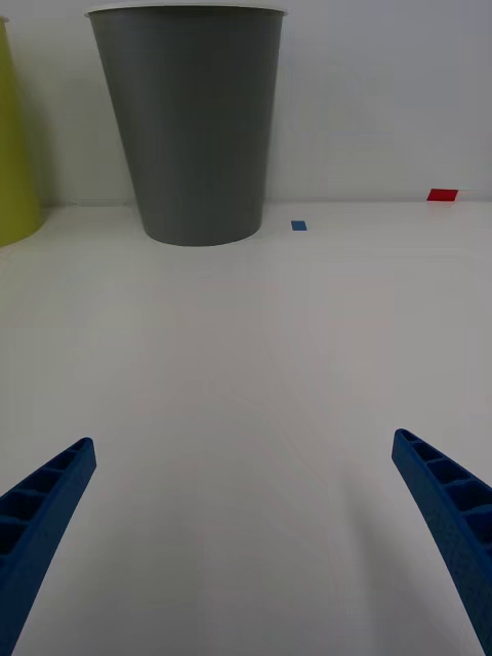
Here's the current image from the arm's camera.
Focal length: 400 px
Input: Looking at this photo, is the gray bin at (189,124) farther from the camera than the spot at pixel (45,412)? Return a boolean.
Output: true
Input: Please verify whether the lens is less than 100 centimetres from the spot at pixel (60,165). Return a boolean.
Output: true
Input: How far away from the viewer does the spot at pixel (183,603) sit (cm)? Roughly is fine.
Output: around 17 centimetres
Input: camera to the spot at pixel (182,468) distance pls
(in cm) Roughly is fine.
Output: around 22 centimetres
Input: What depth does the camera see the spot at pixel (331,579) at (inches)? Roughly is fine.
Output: around 7 inches
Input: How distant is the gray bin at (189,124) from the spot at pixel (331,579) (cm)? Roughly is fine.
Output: around 40 centimetres
